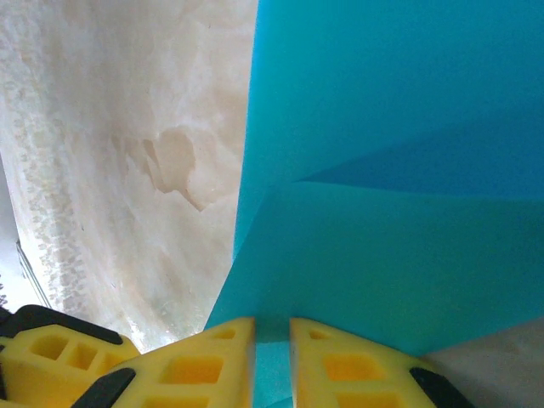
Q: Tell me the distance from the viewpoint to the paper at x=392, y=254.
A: 65 mm
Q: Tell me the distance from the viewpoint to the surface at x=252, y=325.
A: 83 mm
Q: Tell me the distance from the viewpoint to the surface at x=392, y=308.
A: 68 mm
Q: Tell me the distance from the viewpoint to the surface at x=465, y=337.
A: 61 mm
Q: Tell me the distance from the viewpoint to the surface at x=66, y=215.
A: 275 mm
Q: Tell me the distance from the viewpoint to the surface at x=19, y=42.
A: 263 mm
